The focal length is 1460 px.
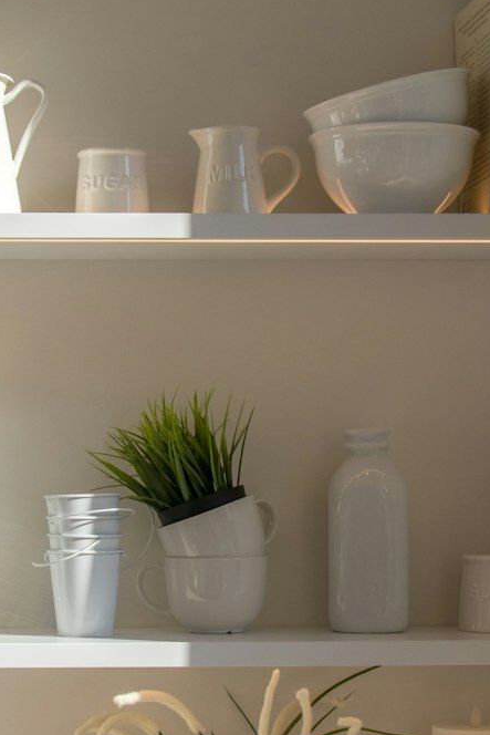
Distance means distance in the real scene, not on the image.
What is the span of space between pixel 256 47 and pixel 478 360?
424mm

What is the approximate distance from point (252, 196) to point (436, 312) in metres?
0.28

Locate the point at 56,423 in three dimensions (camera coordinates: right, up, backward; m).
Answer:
(-0.21, -0.06, -1.59)

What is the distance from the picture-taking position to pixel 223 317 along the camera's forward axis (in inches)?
63.4

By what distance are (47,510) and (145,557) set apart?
0.42ft

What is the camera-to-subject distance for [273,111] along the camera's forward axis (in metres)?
1.63

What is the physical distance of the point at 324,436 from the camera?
63.6 inches

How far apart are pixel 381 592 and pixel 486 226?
0.39 metres

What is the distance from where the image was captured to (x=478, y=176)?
1.55m

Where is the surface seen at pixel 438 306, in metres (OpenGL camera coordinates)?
(0.21, 0.07, -1.64)

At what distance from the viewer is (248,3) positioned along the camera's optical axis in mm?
1626

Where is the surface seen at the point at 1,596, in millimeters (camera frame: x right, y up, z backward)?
(-264, -248, -1571)

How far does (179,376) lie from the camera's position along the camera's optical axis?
5.26ft

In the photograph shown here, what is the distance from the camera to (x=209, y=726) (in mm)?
1596

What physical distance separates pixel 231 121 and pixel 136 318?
0.79 feet

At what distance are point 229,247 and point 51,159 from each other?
243mm

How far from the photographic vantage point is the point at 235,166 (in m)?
1.48

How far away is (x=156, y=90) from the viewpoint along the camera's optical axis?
5.29 ft
